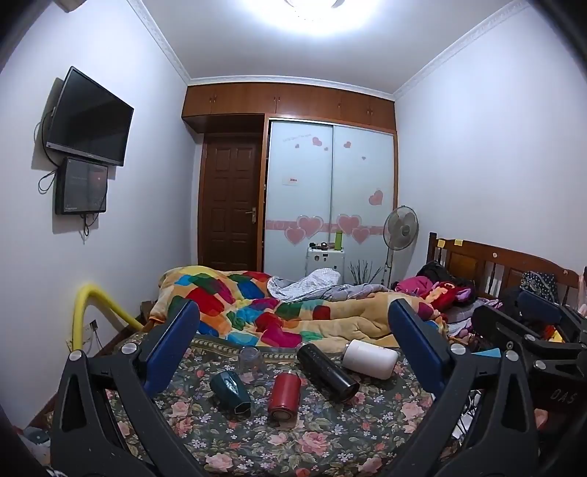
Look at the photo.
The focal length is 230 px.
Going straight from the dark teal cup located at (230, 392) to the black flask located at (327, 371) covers 0.217 metres.
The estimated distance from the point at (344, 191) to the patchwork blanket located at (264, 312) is 1.764 metres.
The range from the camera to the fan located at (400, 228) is 1.893 metres.
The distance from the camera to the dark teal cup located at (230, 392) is 0.364 metres.
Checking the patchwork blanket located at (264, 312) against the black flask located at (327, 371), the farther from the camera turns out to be the patchwork blanket.
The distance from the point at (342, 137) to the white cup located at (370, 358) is 2.320 metres.
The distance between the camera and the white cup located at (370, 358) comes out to 0.467 metres.
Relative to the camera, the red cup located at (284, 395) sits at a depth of 0.369 metres.
